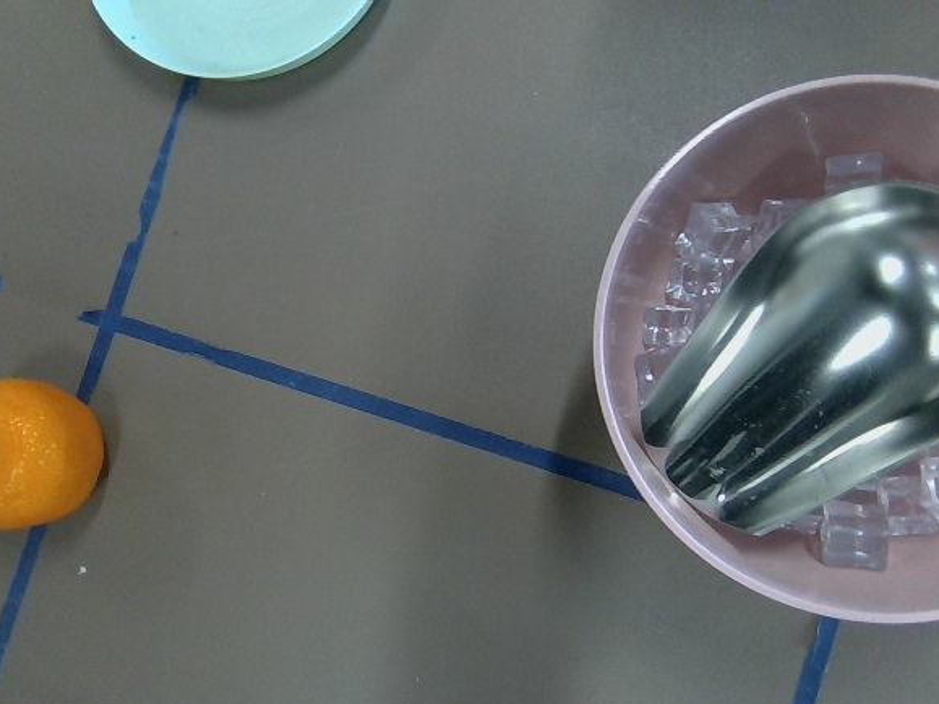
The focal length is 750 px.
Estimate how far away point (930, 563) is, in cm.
29.8
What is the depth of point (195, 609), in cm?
39.7
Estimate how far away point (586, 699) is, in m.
0.37
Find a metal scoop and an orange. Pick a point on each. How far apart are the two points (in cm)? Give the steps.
Metal scoop: at (852, 347), depth ≈ 28.1 cm
Orange: at (38, 442), depth ≈ 36.3 cm
Offset in the image plane ≈ 35.8 cm
Depth offset = 36.3 − 28.1 = 8.2 cm
Distance = √(offset in the image plane² + depth offset²) = √(35.8² + 8.2²) = 36.7 cm
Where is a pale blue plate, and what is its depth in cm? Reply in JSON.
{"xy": [210, 39], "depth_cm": 41.4}
